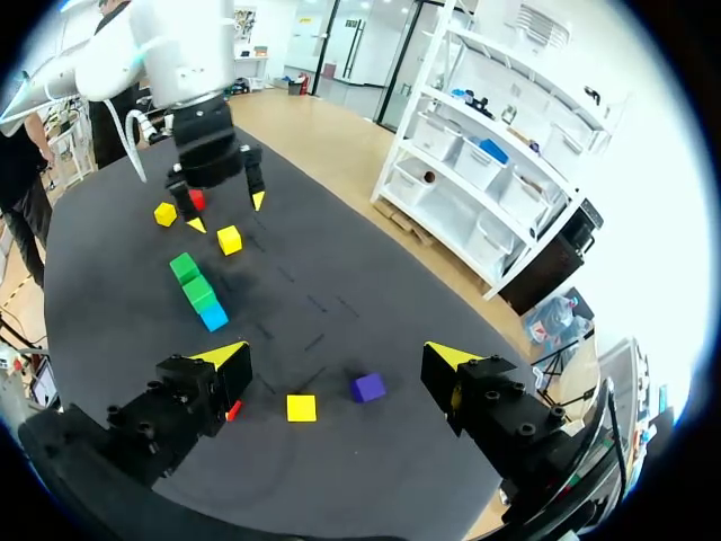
Can you estimate how far the spot at (x=460, y=125) is from the purple cube seen at (x=368, y=389)? 177.4 centimetres
Give the depth of the purple cube seen at (x=368, y=389) relative to the camera. 24.9 centimetres
For the log: distance between the spot at (x=385, y=96) and the spot at (x=464, y=295)? 291.2 centimetres
depth from camera for the spot at (x=464, y=295) 144.4 centimetres
The spot at (x=474, y=366) is how far from the camera? 7.1 centimetres
distance from camera to the spot at (x=407, y=351)? 32.6 centimetres
